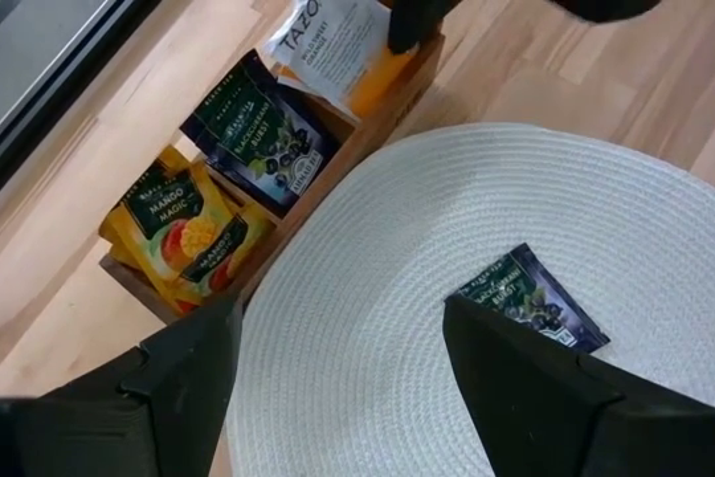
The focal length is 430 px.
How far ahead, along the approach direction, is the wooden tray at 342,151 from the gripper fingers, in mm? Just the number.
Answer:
188
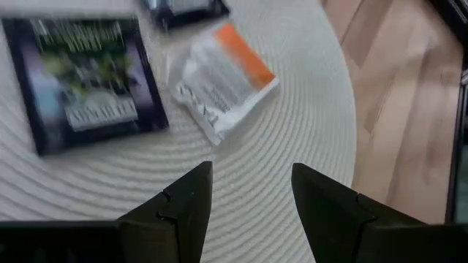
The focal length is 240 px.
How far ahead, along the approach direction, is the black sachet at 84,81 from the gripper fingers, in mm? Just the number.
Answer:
35
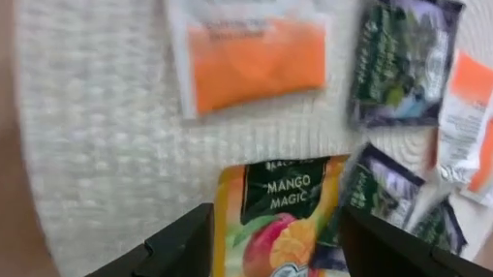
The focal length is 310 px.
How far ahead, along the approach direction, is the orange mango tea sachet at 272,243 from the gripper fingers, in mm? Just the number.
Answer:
21
